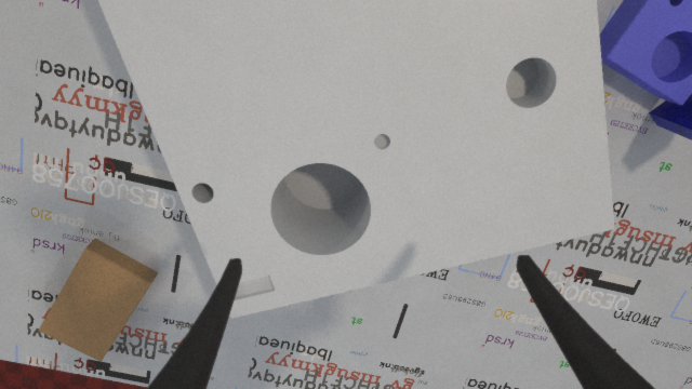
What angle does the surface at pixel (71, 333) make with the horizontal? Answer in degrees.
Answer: 0
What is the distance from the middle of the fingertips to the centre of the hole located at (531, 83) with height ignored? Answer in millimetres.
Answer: 84
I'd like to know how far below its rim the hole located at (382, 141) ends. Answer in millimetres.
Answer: 4
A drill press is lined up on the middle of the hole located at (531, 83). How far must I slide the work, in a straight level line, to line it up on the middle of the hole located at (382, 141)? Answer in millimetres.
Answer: 70
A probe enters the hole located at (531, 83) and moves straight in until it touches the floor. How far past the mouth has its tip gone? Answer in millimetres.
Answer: 22
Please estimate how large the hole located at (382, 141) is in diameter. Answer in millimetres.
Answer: 7
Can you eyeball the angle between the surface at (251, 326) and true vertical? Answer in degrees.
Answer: 90
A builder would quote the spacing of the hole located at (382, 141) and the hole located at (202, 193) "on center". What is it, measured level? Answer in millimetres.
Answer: 88
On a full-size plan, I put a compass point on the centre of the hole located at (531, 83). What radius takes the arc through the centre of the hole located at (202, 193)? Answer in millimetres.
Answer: 157
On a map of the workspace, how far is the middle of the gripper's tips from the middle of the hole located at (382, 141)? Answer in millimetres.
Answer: 21
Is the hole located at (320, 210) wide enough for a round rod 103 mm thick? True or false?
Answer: False
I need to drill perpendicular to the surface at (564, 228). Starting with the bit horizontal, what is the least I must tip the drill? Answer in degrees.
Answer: 90
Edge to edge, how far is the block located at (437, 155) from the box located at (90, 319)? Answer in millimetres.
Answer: 68
